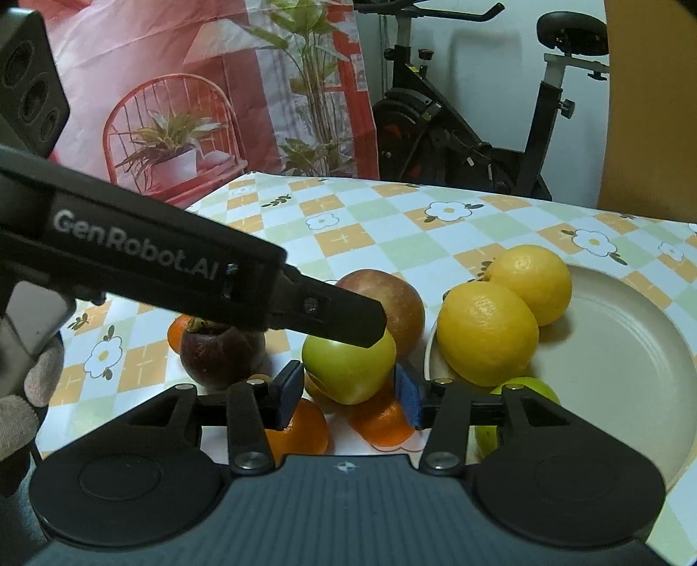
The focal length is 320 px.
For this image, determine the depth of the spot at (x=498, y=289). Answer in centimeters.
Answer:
16.7 centimeters
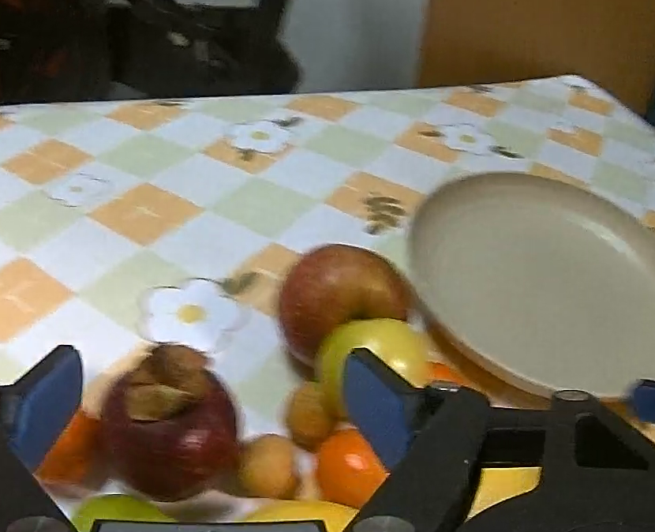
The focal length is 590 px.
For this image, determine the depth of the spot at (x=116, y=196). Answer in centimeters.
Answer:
38.8 centimeters
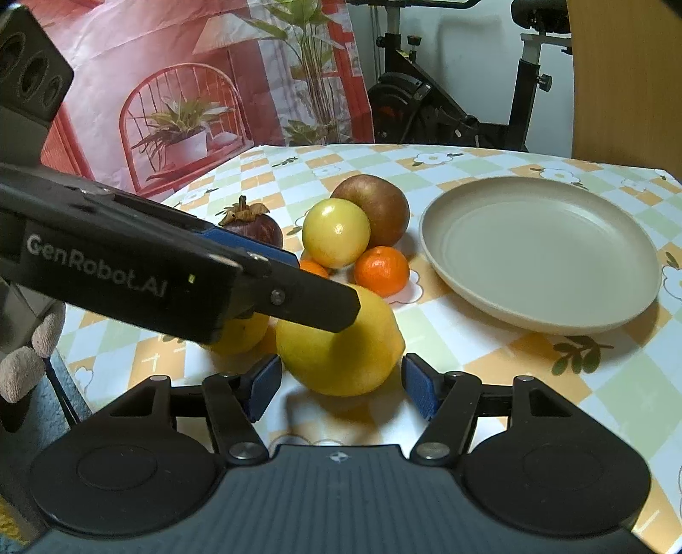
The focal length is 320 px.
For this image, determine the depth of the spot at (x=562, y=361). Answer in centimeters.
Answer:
14.3 centimeters
